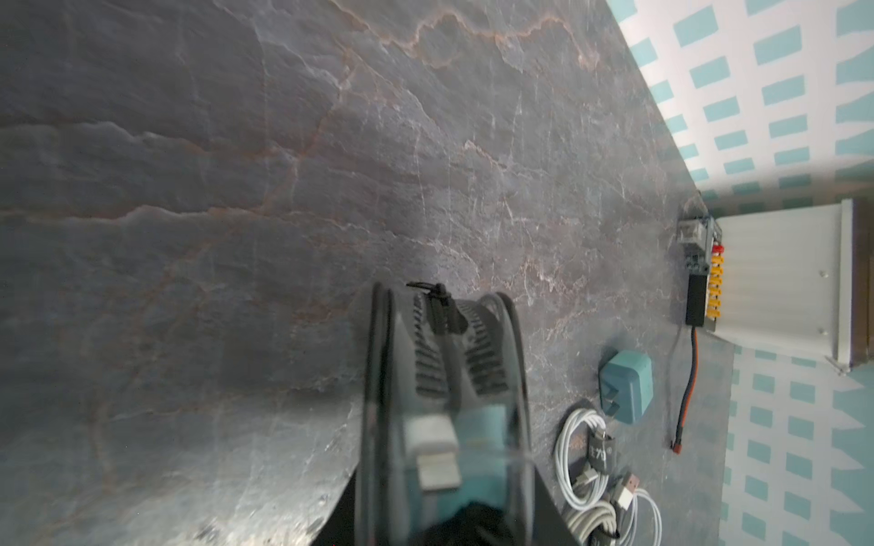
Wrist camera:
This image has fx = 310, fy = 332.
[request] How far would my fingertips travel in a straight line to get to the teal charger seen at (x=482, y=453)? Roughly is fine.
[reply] 5 centimeters
